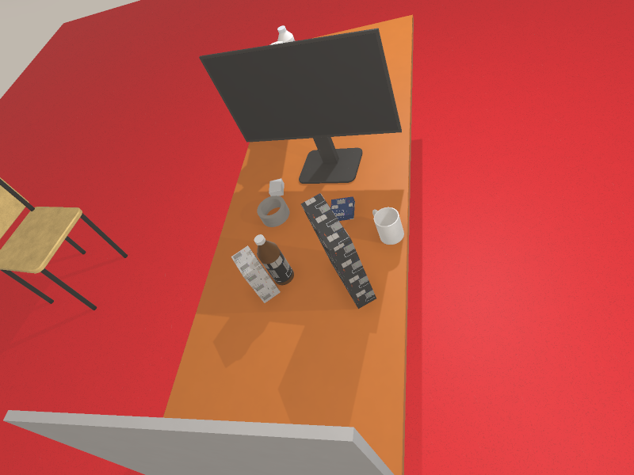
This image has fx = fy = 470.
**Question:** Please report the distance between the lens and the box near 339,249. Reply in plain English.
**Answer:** 1.14 m, roughly.

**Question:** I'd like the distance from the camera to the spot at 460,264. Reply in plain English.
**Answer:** It's roughly 2.24 m from the lens.

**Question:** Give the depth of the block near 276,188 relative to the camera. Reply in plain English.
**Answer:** I'd say 1.72 m.

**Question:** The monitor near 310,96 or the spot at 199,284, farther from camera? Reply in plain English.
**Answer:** The spot at 199,284 is deeper.

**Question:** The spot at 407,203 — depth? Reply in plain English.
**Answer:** About 1.52 m from the camera.

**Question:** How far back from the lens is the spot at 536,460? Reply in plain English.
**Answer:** Roughly 1.67 m from the viewpoint.

